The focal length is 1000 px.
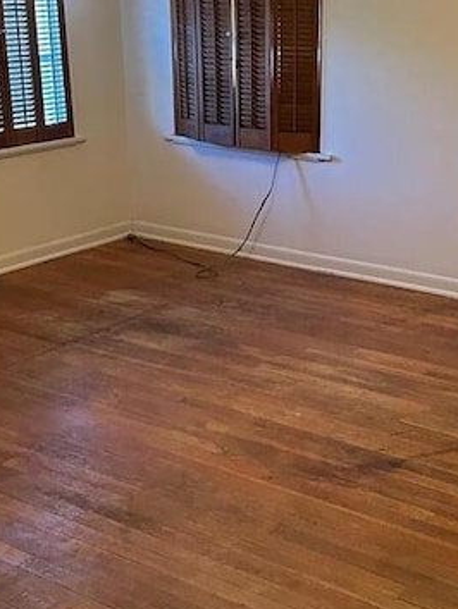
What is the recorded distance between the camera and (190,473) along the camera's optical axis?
3143mm

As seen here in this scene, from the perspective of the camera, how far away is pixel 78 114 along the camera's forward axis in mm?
5498

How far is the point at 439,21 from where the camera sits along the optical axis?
14.7 ft

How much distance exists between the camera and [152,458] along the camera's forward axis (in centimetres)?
326

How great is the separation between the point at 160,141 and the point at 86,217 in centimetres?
59

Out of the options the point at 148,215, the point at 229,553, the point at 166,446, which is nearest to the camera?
the point at 229,553

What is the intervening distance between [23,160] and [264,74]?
4.32 ft

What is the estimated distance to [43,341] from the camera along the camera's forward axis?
4.30 meters

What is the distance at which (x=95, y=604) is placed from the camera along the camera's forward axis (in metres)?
2.52

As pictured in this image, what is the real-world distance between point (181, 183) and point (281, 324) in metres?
1.52

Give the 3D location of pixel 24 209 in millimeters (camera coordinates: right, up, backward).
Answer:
(-1057, 498, -5333)

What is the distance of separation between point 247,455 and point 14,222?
252 centimetres

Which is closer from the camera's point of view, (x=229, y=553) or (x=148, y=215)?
(x=229, y=553)

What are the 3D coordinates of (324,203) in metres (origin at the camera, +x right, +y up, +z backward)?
(0.49, 0.52, -5.12)

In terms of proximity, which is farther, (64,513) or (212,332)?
(212,332)

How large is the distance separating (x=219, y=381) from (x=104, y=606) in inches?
56.4

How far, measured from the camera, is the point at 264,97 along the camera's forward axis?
5.10 m

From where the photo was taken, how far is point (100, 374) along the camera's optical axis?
12.9 ft

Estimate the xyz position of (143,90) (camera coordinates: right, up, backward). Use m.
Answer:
(-0.47, 1.20, -5.67)

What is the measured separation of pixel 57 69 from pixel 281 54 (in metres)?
1.20

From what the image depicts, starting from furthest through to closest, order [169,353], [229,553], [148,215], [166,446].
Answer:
[148,215]
[169,353]
[166,446]
[229,553]

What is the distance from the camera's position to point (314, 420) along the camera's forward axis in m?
3.49
